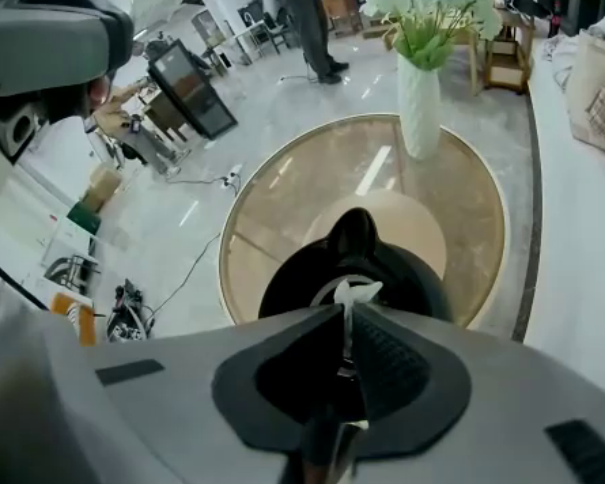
Between the surface at (x=197, y=283) and the round counter at pixel (x=475, y=218), how far is it, in feet? Round it.

4 ft.

What's the z-distance of the round counter at pixel (x=475, y=218) from the camera, in feet? Round it.

1 ft.

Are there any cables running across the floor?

Yes, on the left side.

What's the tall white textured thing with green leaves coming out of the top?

It's a vase holding flowers.

Please compute the straight-line distance between the flower vase at pixel (x=420, y=123) and the surface at (x=275, y=86). I need it in feet. Round it.

9 ft.

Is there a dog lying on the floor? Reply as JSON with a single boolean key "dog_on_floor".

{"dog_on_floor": false}

